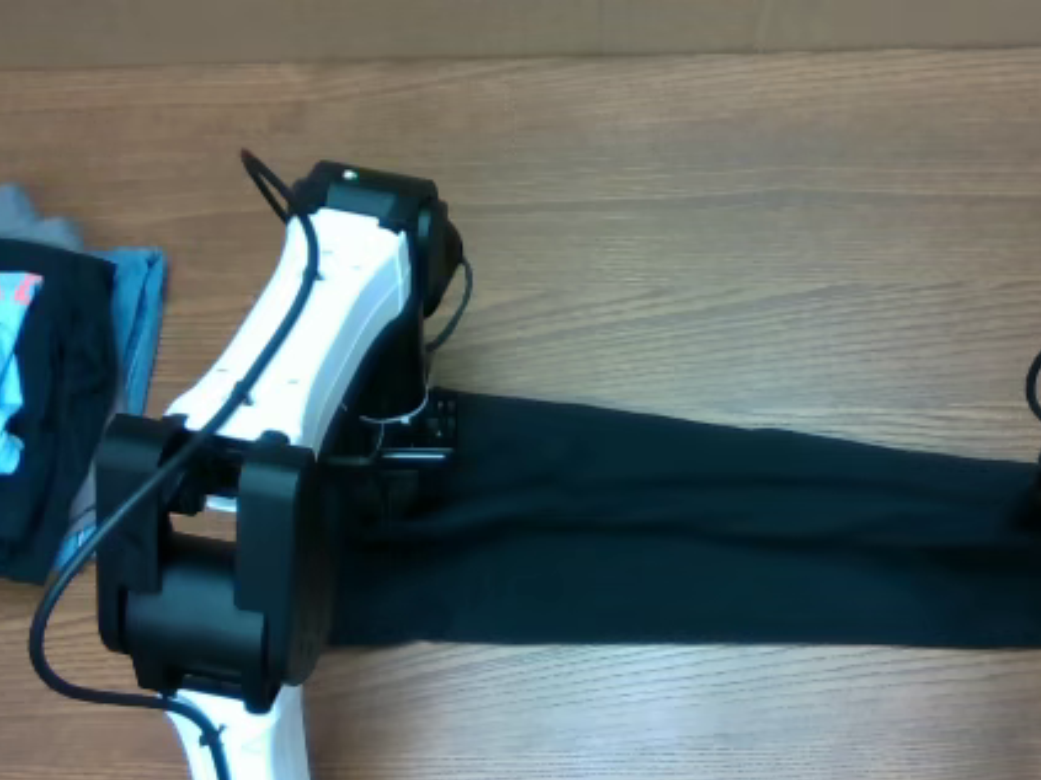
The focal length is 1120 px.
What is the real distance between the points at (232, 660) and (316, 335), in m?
0.159
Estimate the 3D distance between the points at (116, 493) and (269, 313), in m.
0.119
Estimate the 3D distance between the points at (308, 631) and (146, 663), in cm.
7.6
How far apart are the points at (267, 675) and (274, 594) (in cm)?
4.9
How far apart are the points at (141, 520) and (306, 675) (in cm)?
11.0
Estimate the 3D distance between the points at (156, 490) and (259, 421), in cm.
5.3
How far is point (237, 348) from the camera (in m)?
0.541
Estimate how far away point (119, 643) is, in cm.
51.9
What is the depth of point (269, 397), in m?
0.517
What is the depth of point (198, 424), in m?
0.501
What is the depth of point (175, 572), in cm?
51.5
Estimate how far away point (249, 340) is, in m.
0.545
